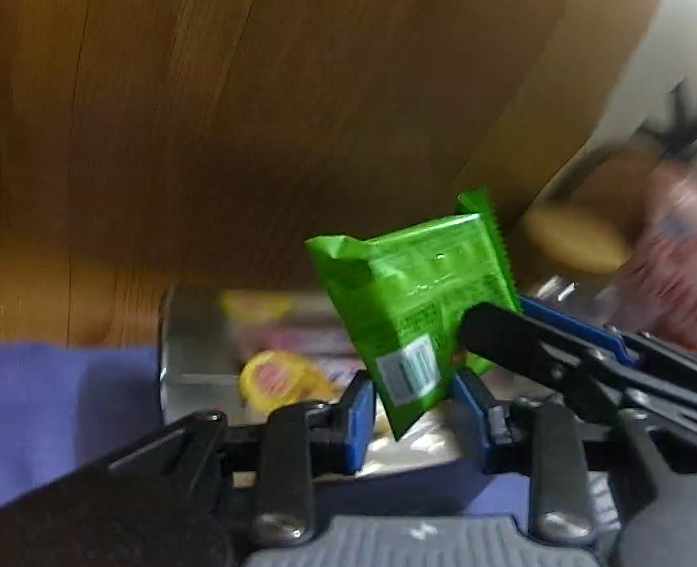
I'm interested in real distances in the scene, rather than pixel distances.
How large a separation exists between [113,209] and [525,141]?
0.920ft

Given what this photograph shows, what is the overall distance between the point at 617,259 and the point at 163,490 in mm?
357

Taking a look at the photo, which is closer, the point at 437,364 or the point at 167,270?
the point at 437,364

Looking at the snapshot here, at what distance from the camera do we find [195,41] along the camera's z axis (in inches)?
8.55

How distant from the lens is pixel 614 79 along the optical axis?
28.9 centimetres

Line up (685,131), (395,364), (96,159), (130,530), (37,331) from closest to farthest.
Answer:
(130,530), (395,364), (96,159), (37,331), (685,131)

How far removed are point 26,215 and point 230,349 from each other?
0.158m

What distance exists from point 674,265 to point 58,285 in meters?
0.511

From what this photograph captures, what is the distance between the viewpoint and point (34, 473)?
21.8cm

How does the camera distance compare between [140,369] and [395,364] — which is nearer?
[395,364]

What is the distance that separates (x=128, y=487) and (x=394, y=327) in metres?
0.088

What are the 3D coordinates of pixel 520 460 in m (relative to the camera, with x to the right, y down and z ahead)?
(0.036, 0.039, 0.096)

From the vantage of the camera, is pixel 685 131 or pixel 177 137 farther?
pixel 685 131

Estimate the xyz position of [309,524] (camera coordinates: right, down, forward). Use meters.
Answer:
(-0.007, 0.035, 0.064)

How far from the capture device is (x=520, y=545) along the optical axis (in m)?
0.055

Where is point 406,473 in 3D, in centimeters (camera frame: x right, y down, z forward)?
(2.6, 9.3, 22.2)

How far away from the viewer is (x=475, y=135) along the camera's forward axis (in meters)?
0.303

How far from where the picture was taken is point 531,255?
0.338 m

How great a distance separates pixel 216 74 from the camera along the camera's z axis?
23.3 cm

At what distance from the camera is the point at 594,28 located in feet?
0.835

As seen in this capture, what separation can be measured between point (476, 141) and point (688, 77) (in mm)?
228

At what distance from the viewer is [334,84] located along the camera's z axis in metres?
0.255

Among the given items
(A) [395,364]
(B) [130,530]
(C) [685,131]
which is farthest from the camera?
(C) [685,131]
